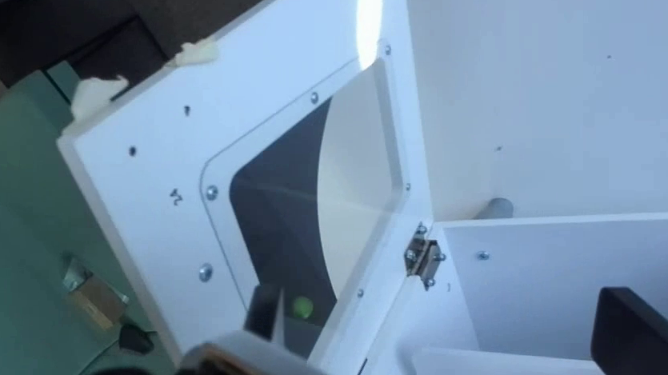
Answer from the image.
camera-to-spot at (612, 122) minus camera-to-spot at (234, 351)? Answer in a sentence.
The spot at (612, 122) is 35.7 cm farther back.
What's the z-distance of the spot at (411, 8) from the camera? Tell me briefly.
Roughly 48.4 cm.
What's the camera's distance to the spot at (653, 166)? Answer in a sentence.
It's 47.1 cm away.
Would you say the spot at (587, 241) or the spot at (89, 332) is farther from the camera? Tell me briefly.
the spot at (89, 332)
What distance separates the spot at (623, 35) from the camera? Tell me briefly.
Estimated at 42.9 cm.
